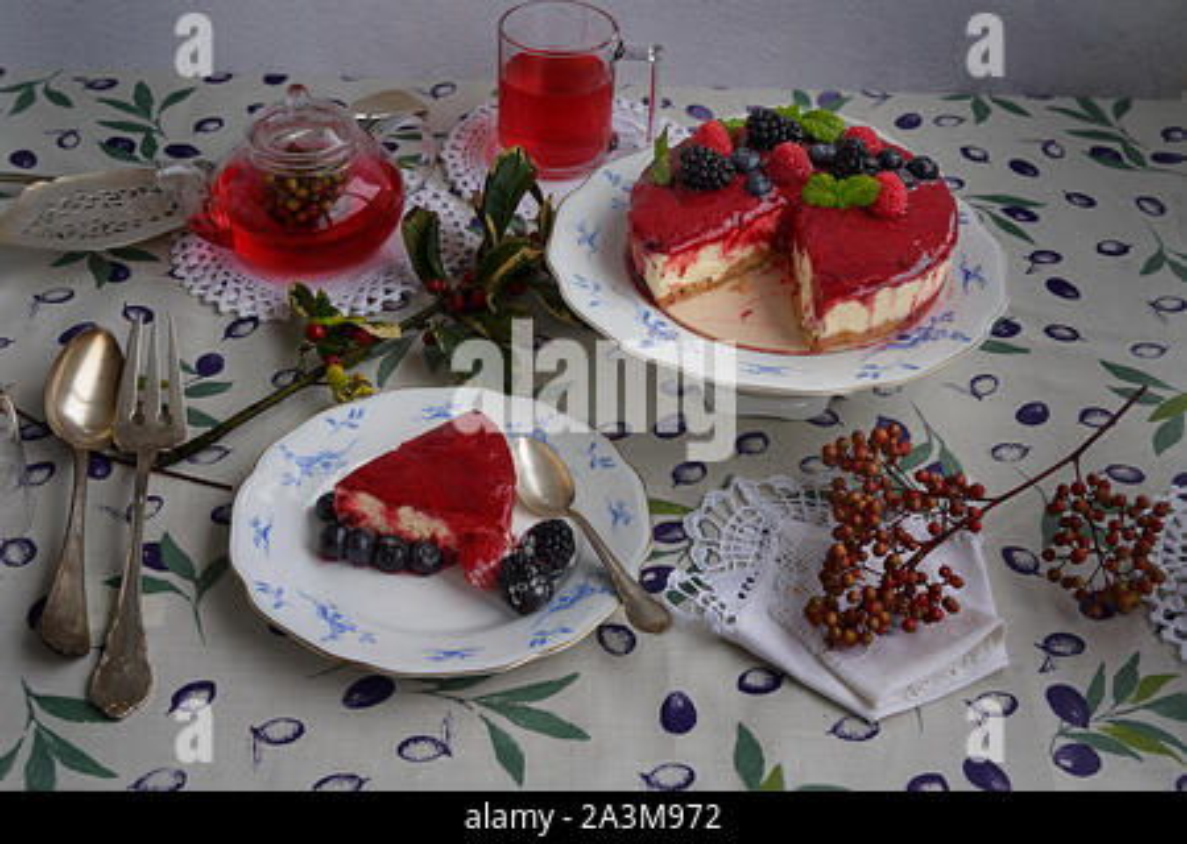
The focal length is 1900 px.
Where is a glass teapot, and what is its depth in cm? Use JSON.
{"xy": [309, 188], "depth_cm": 107.0}
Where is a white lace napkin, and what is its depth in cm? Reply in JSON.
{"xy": [776, 589], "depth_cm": 93.3}
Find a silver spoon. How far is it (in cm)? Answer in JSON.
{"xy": [83, 433], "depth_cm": 97.8}
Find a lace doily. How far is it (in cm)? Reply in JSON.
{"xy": [341, 286], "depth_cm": 110.0}
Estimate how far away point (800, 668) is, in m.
0.90
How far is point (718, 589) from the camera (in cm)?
93.3
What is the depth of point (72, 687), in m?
0.89
